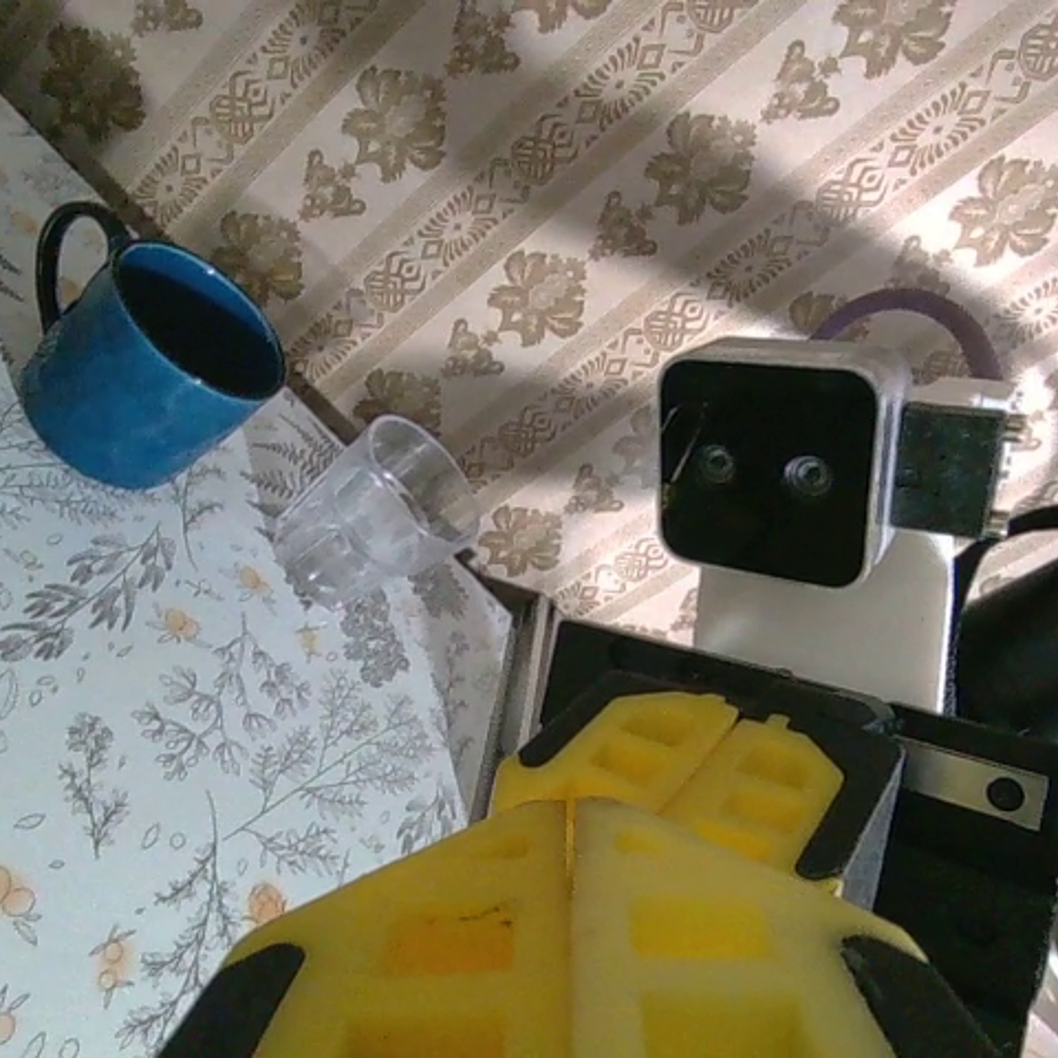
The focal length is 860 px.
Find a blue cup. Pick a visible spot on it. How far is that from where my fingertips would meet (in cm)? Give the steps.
Where the fingertips would meet: pixel (573, 844), depth ≈ 9.4 cm
Blue cup: pixel (159, 384), depth ≈ 35.7 cm
Ahead = object depth − fingertip depth = 35.7 − 9.4 = 26.3 cm
Right of the fingertips ≈ -16.8 cm
Down from the fingertips ≈ -9.5 cm
Distance = √(ahead² + right² + down²) = √(26.3² + (-16.8)² + (-9.5)²) = 32.6 cm
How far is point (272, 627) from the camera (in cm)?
44.2
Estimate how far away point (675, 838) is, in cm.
8.0
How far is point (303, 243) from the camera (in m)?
0.581
